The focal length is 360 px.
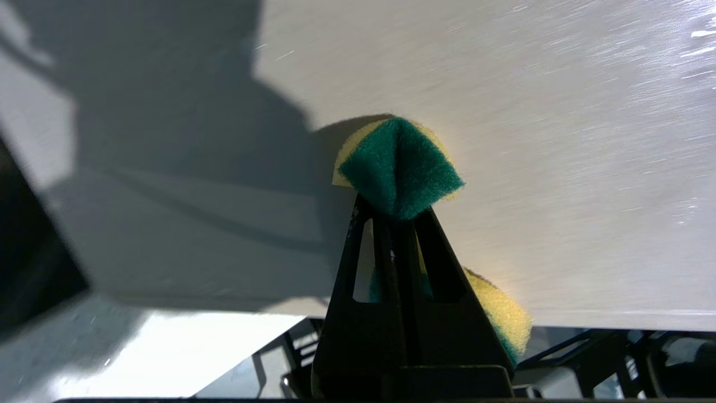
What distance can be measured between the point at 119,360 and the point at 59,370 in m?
0.030

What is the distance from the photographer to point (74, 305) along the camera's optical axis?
213mm

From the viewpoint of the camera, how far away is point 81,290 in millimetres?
215

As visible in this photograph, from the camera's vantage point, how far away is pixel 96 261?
8.37 inches

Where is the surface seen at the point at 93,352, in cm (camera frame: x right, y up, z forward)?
(-16.3, -9.0, 22.2)

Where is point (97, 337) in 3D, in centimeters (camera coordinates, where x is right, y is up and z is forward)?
(-16.0, -8.0, 22.1)

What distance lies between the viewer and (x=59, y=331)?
0.212 m

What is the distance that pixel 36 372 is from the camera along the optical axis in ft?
0.690

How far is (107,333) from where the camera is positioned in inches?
8.80

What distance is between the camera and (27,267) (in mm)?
204

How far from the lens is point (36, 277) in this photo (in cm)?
20.5

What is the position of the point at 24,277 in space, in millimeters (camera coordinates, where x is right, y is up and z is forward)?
(-188, -40, 203)

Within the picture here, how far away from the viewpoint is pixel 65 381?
0.718 feet

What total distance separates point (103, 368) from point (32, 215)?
0.335ft
